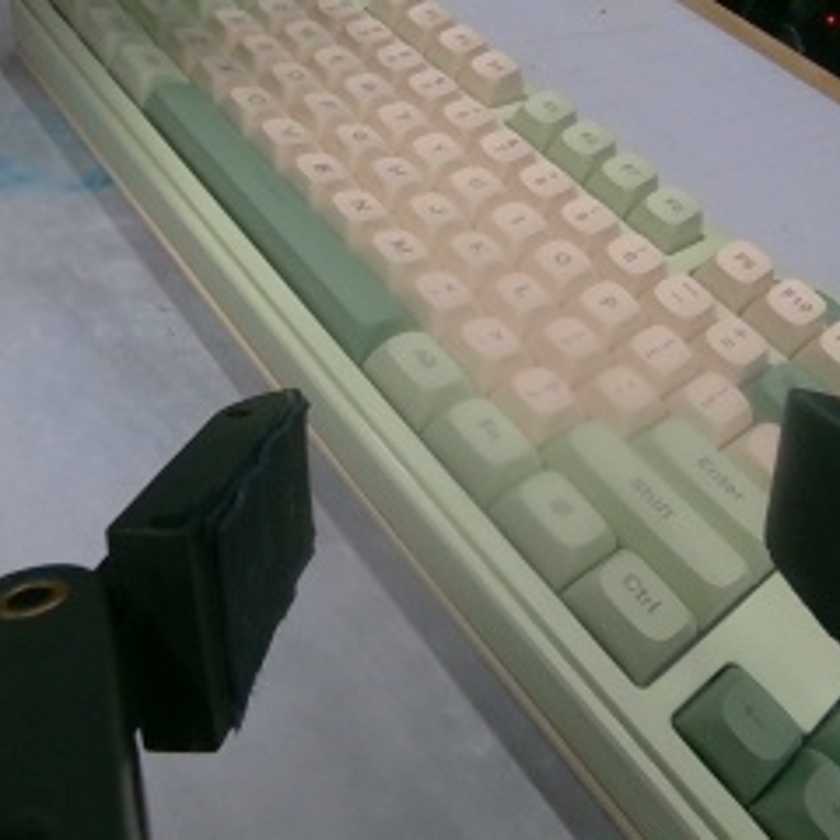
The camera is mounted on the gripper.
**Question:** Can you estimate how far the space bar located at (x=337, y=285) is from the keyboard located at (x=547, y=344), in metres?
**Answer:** The distance is about 0.053m.

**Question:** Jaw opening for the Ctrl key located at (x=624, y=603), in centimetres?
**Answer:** About 2.1cm.

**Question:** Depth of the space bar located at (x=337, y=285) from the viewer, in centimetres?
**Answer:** Close to 18.5cm.

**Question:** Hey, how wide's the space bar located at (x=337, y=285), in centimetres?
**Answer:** 1.7cm or so.

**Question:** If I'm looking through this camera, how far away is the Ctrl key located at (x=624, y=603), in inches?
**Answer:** About 5.7in from the camera.

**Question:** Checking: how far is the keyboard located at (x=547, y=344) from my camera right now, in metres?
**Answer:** Estimated at 0.187m.

